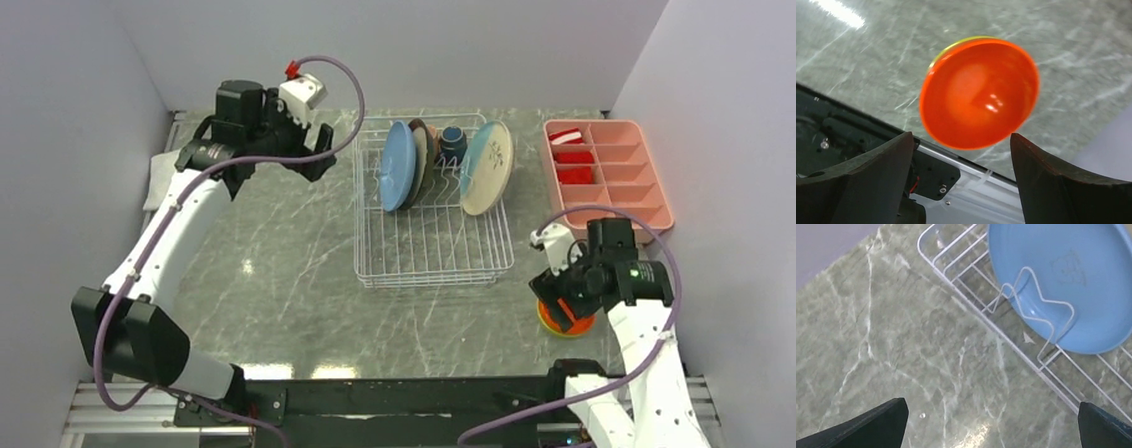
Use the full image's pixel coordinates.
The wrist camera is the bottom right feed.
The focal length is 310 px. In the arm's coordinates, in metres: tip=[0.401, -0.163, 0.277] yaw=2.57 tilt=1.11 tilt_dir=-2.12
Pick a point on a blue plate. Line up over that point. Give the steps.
Blue plate: pixel (1068, 268)
Where the gripper would land: (1009, 430)
Offset right in the picture ≈ 0.066 m
Offset up in the picture ≈ 0.171 m
Picture right, in the arm's axes = (cos(yaw), sin(yaw)) = (cos(2.57), sin(2.57)) = (-0.841, 0.541)
Picture up, in the arm's axes = (-sin(yaw), cos(yaw)) = (-0.541, -0.841)
Move = offset right × picture right + offset up × picture up = 0.066 × (-0.841, 0.541) + 0.171 × (-0.541, -0.841) = (-0.148, -0.108) m
New position = tip + move = (0.401, -0.163) + (-0.148, -0.108) = (0.253, -0.271) m
Length of the move = √((-0.148)² + (-0.108)²) = 0.183 m
Lined up to begin with (within 0.02 m)? 0.183 ≥ 0.02, so no
